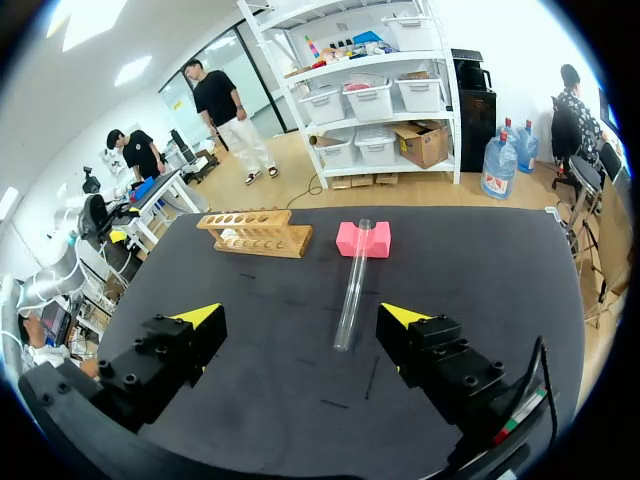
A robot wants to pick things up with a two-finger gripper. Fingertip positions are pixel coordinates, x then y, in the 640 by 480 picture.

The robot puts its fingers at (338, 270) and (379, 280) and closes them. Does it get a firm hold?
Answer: Yes

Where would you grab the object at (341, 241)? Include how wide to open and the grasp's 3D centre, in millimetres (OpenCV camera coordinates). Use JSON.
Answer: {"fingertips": [[337, 252], [392, 254]], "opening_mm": 90, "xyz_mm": [90, 32, 322]}

